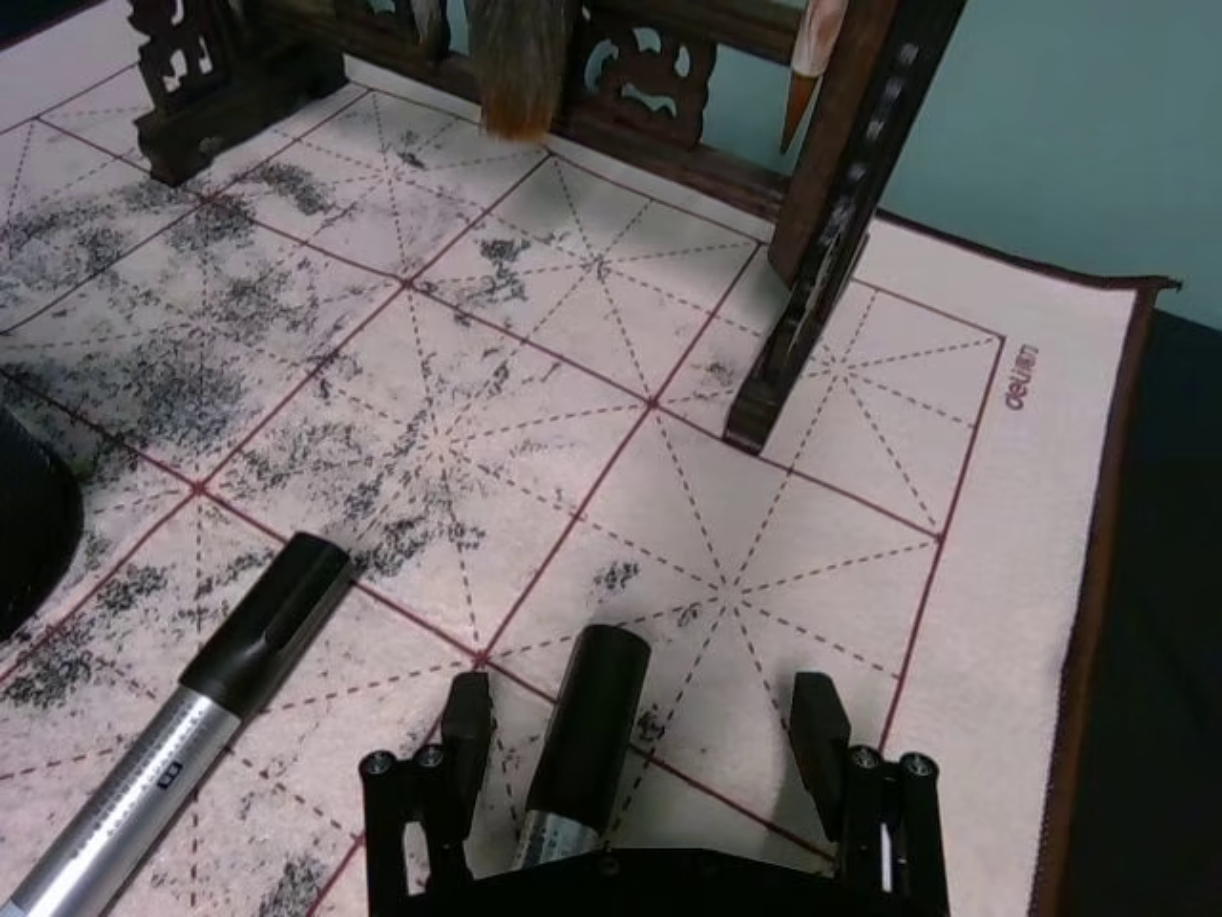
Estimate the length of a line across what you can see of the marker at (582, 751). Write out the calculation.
True size ≈ 1.8 cm
Edge pixels: (544, 742), (622, 761)
Apparent size = √((622 − 544)² + (761 − 742)²) = 80 px
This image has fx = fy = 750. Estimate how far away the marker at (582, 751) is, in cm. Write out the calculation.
Distance from the camera = focal length × true size / apparent size = 750 × 1.8 / 80 = 16.9 cm
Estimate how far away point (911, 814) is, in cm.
12.5
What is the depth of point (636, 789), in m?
0.180
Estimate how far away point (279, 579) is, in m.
0.186
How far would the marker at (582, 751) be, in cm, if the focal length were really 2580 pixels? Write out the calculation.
Distance from the camera = focal length × true size / apparent size = 2580 × 1.8 / 80 = 58.0 cm
